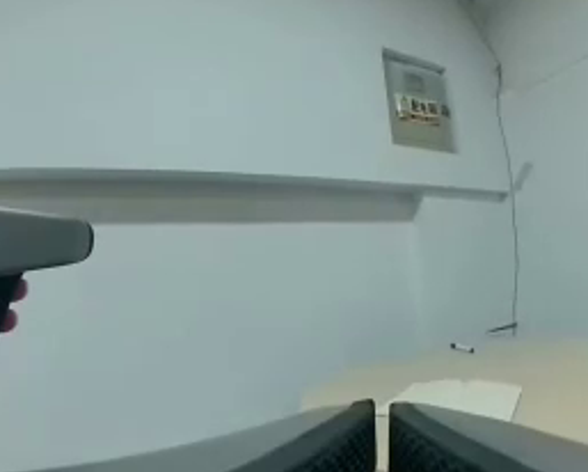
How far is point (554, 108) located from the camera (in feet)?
5.310

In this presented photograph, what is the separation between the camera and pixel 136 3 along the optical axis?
4.283 feet

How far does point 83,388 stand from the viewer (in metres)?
1.225

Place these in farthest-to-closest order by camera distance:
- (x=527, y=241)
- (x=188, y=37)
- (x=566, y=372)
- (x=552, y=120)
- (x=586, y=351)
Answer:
1. (x=527, y=241)
2. (x=552, y=120)
3. (x=188, y=37)
4. (x=586, y=351)
5. (x=566, y=372)

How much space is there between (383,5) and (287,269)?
1.612 m

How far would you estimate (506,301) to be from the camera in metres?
1.814

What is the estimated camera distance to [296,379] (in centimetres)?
148.4

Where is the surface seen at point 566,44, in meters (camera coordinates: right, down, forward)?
(1.581, -1.176, 1.483)

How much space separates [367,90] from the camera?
162.5 centimetres

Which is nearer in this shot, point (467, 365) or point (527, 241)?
point (467, 365)

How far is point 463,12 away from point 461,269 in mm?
1879

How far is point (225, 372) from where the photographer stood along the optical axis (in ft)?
4.591

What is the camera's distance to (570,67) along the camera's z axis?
148.3 cm

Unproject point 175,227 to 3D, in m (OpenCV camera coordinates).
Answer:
(-0.481, -0.030, 1.417)

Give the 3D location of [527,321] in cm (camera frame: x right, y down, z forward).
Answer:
(145.1, 57.5, 183.8)

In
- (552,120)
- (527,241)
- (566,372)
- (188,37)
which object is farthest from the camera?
(527,241)

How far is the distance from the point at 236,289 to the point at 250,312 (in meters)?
0.111

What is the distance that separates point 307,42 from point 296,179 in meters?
0.694

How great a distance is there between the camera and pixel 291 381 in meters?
1.475

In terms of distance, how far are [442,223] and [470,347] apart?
2.522 feet

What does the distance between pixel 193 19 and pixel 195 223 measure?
878mm

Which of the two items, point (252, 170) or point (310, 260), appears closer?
point (252, 170)

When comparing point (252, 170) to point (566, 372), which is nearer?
point (566, 372)
